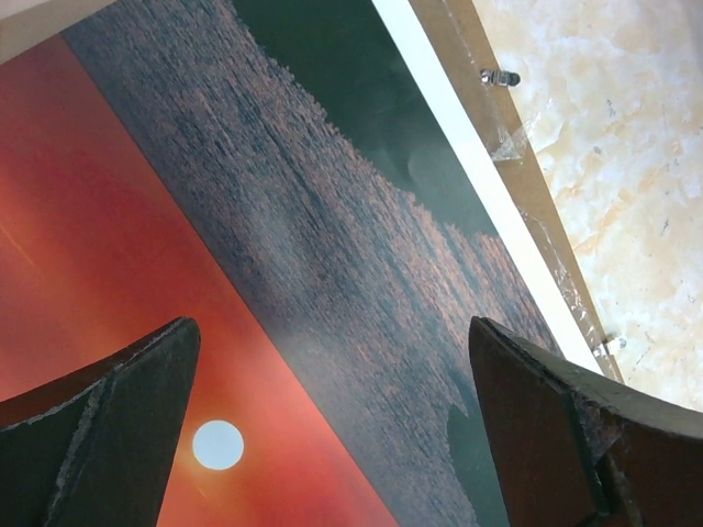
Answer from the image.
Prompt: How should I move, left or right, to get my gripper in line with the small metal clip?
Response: From what I can see, right.

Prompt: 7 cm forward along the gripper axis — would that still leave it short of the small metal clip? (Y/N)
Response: Y.

